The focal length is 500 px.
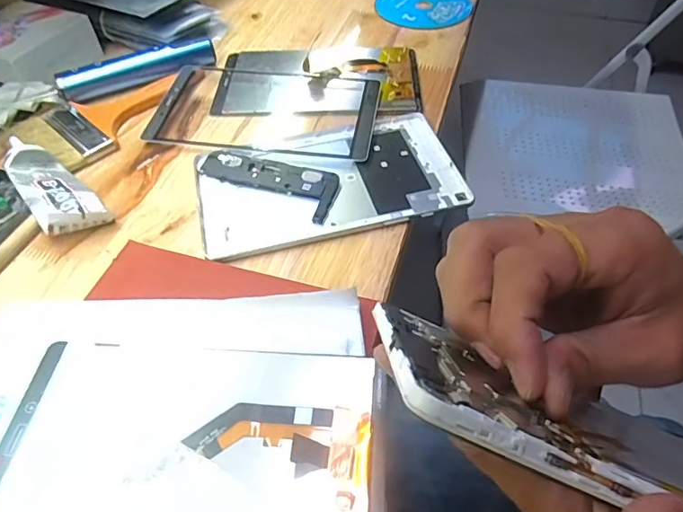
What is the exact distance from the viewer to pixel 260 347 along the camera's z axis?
29.7 cm

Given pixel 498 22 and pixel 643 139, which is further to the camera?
pixel 498 22

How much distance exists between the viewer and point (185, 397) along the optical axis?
0.275 m

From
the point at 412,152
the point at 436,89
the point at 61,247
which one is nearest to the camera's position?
the point at 61,247

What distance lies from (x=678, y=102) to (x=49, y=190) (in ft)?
6.064

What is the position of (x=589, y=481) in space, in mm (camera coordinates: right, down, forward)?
(63, 58, 128)

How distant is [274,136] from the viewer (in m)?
0.446

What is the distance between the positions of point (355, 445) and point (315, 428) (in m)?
0.023

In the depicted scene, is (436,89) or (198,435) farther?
(436,89)

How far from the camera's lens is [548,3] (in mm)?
1783

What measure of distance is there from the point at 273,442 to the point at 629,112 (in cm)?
92.7

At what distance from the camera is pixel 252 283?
33.5cm

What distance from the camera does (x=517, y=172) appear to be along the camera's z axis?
0.813 metres

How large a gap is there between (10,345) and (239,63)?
347 mm

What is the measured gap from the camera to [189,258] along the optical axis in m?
0.354

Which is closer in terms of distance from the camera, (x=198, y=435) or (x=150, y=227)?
(x=198, y=435)

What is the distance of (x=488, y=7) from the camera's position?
1657 mm

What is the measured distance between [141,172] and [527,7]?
1725mm

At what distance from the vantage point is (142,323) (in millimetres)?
311

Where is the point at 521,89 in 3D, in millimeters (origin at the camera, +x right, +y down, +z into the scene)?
(335, -310, 926)

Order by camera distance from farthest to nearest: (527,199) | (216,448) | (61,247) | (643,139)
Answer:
(643,139) > (527,199) > (61,247) > (216,448)

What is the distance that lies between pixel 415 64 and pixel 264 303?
327 mm

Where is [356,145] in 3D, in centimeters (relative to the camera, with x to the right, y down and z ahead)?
(1.3, -9.6, 43.5)
